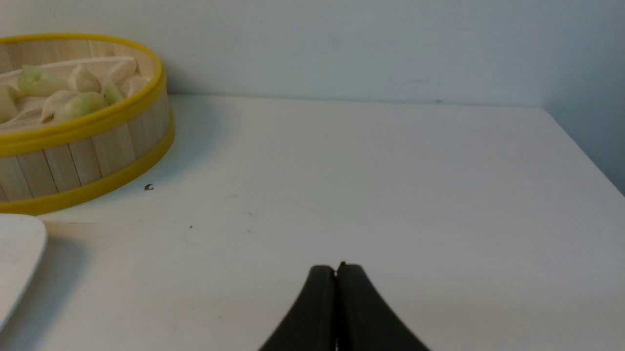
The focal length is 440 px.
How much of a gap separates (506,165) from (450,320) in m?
0.226

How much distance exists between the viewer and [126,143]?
0.400 meters

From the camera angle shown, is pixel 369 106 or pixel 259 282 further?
pixel 369 106

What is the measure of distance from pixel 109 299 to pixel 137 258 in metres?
0.040

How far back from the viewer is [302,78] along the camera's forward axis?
1.865 feet

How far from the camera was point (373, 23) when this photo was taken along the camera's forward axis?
52.4cm

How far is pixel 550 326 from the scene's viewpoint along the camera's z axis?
300 mm

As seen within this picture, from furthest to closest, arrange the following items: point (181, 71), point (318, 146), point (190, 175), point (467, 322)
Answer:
point (181, 71) → point (318, 146) → point (190, 175) → point (467, 322)

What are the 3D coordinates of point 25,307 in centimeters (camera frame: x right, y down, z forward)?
(-19.8, 8.3, 29.7)

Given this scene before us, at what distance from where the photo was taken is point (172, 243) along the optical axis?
35.3 cm

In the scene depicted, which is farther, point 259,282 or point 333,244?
point 333,244

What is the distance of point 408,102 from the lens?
0.585 metres

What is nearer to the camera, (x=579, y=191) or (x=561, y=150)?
(x=579, y=191)

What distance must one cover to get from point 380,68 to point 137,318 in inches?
15.89

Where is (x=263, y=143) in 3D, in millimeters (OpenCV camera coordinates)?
(-64, -45, 485)

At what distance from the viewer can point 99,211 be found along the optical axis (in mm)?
381

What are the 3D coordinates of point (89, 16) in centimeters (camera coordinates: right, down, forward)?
(-27.3, -19.7, 52.4)

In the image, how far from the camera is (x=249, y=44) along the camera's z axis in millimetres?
541

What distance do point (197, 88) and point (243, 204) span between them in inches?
9.83

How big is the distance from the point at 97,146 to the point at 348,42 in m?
0.309

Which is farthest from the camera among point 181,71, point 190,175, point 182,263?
point 181,71

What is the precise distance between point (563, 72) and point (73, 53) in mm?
599

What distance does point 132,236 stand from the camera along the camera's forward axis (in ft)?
1.171
